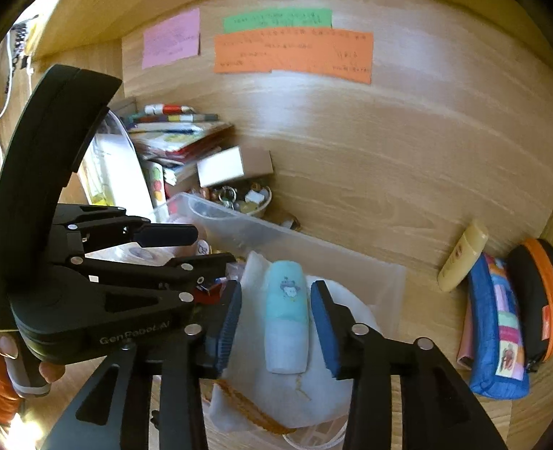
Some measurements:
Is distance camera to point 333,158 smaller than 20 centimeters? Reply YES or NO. NO
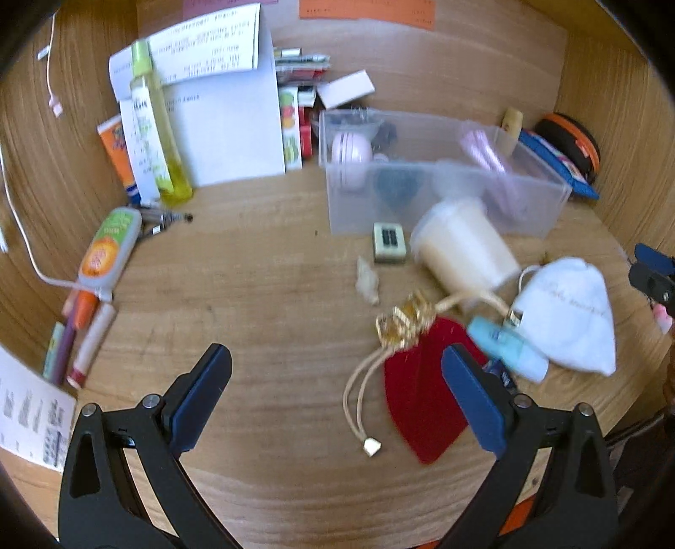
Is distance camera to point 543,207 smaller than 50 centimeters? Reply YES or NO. YES
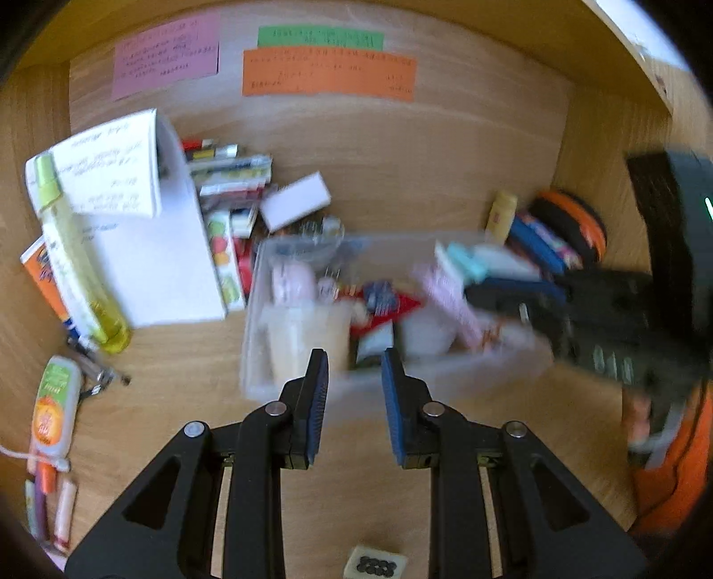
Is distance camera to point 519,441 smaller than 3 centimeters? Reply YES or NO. NO
